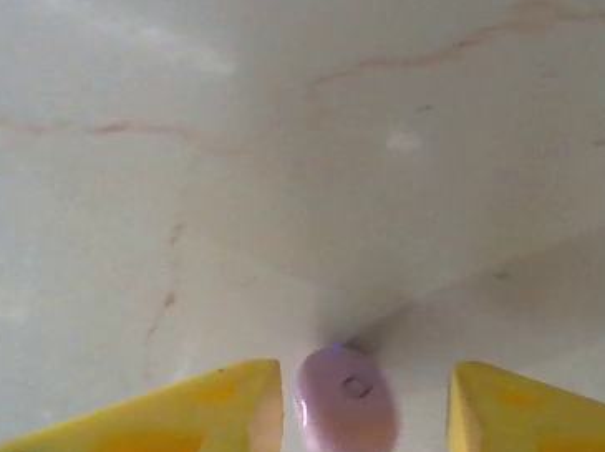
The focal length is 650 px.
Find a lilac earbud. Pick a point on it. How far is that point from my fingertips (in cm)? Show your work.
Where the fingertips would meet: pixel (365, 390), depth ≈ 9.4 cm
Lilac earbud: pixel (350, 411), depth ≈ 10.6 cm
Forward = object depth - fingertip depth = 10.6 - 9.4 = 1.2 cm
Right of the fingertips ≈ -0.2 cm
Down from the fingertips ≈ 0.8 cm
Straight-line distance = √(forward² + right² + down²) = √(1.2² + (-0.2)² + 0.8²) = 1.5 cm
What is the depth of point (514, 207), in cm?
9.0
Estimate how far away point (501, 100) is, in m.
0.081
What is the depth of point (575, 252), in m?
0.093
